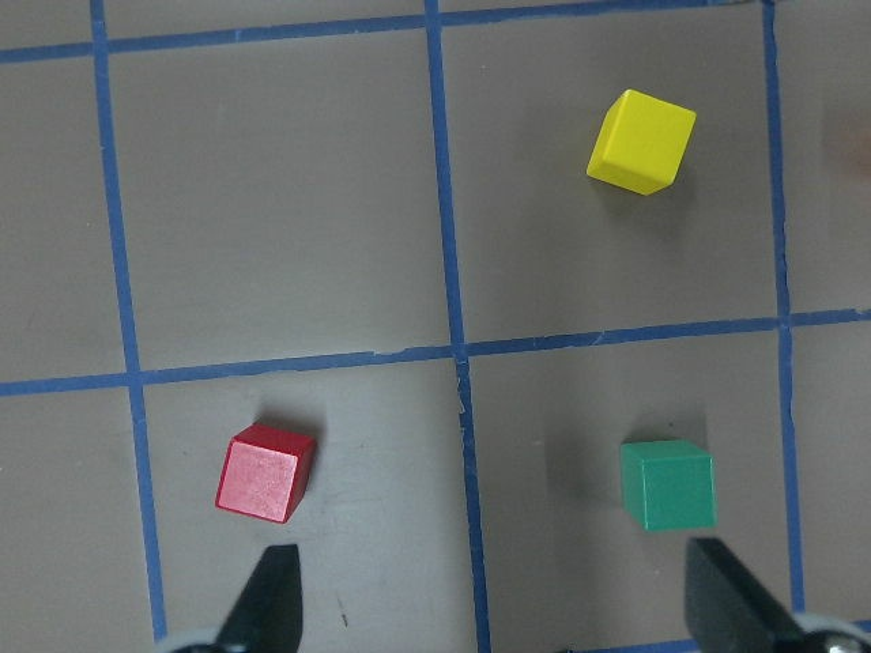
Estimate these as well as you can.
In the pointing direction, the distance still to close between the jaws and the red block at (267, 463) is 9.5 in.
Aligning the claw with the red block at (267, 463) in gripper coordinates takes 4.9 in left and 2.2 in down.
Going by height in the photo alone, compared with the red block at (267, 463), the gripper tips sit lower.
